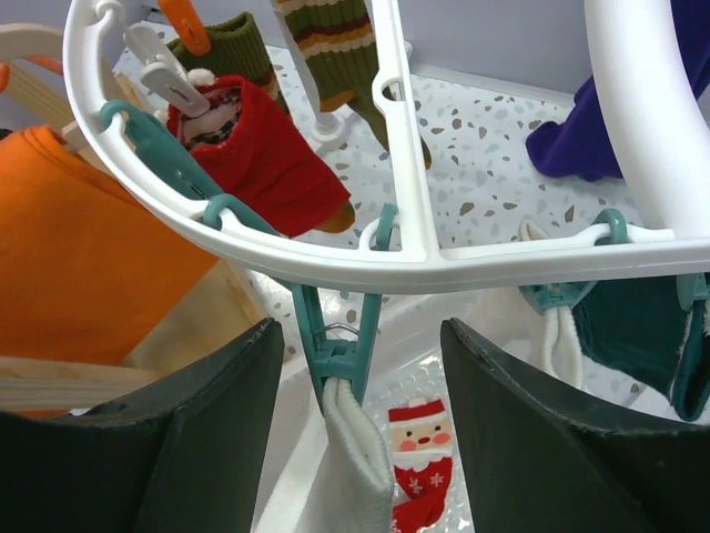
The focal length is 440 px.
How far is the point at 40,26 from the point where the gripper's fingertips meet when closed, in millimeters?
264

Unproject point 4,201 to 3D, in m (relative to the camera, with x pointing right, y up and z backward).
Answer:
(-0.226, 0.045, -0.272)

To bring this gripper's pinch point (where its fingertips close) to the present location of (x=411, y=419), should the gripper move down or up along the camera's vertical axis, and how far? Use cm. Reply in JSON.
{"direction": "down", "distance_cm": 16.2}

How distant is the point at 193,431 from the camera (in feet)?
0.24

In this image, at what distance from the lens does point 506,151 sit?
2.071 feet

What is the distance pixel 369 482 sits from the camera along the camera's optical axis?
4.72 inches

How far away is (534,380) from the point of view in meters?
0.09

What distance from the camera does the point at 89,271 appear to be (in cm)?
33.8

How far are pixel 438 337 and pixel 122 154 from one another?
463 mm

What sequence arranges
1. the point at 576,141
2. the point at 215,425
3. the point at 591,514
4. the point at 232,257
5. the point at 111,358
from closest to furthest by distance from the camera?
the point at 591,514
the point at 215,425
the point at 232,257
the point at 111,358
the point at 576,141

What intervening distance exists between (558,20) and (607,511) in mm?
657

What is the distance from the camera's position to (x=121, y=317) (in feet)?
1.35

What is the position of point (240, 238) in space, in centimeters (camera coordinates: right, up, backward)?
(-3.4, 1.0, -12.1)

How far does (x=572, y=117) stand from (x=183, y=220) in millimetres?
513

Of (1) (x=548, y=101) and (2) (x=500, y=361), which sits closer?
(2) (x=500, y=361)

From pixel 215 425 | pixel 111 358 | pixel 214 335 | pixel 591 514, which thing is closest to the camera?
pixel 591 514

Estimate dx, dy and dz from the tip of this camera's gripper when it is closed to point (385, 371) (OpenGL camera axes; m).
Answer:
(0.029, -0.109, -0.415)

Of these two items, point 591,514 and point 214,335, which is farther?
point 214,335

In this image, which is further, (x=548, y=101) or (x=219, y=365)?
(x=548, y=101)

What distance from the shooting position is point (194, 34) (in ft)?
0.85

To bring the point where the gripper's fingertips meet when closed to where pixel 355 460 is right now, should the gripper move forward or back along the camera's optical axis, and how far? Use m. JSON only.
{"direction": "back", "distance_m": 0.027}

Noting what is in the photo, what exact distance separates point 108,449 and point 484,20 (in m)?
0.69

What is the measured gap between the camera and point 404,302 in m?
0.44

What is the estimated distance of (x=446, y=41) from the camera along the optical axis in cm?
66.2

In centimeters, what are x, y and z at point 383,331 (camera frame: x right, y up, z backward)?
(2.0, -6.1, -46.0)

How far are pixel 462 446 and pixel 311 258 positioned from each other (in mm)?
66

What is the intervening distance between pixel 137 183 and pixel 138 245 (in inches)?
9.56
